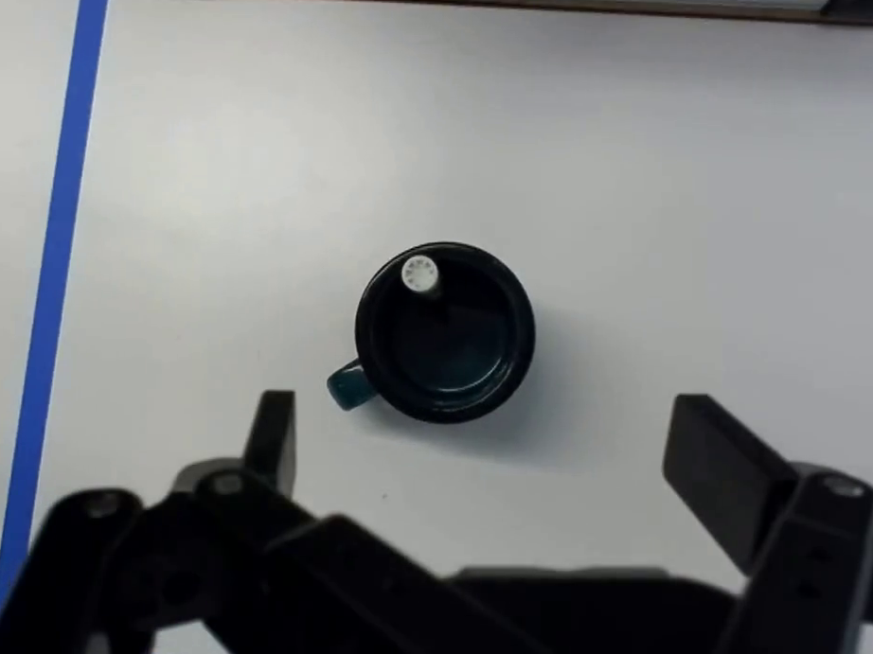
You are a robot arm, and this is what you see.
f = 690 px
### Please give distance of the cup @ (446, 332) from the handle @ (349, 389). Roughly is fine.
93 mm

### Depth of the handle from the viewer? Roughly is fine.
418 mm

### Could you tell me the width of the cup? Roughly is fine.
101 mm

